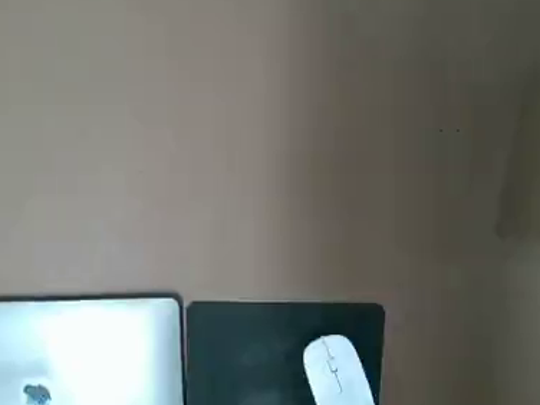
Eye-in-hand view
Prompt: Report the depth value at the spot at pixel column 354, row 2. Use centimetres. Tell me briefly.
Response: Looks like 56.7 cm.

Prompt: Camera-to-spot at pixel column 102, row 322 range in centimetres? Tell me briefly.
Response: Estimated at 55.8 cm.

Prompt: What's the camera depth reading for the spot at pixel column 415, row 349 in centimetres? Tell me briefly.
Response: Around 59.8 cm.

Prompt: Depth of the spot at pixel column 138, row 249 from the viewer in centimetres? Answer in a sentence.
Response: Its depth is about 56.3 cm.

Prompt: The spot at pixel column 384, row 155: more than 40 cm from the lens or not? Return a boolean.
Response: True

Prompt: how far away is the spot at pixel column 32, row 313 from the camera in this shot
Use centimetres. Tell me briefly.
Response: Approximately 55.0 cm.

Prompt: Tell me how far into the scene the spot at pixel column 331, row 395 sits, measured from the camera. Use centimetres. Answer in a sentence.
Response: I'd estimate 56.7 cm.

